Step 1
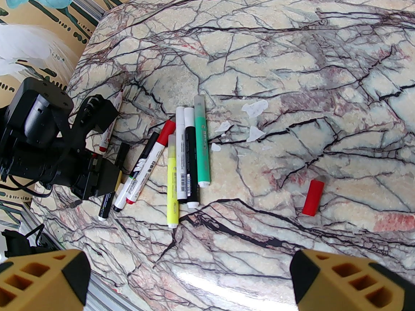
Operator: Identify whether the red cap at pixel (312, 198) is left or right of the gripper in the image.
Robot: right
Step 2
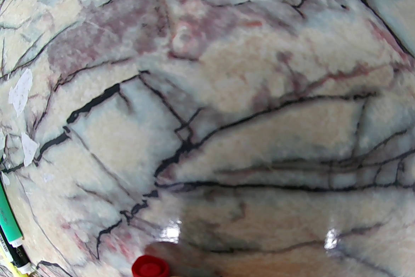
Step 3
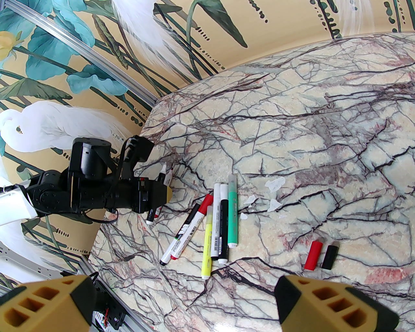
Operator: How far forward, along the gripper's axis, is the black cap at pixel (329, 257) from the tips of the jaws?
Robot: 74mm
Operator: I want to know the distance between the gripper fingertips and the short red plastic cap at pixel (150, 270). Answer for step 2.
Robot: 25mm
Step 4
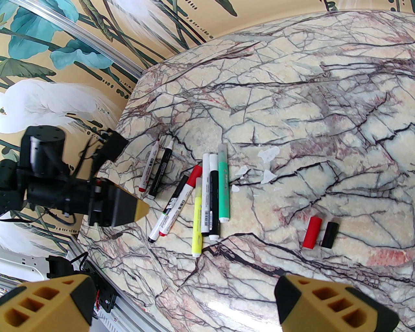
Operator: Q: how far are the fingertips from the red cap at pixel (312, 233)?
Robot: 191mm
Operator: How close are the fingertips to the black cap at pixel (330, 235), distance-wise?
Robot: 196mm
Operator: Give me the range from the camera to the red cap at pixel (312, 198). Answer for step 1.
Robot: 223mm
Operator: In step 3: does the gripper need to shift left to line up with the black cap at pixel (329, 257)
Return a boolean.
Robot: false
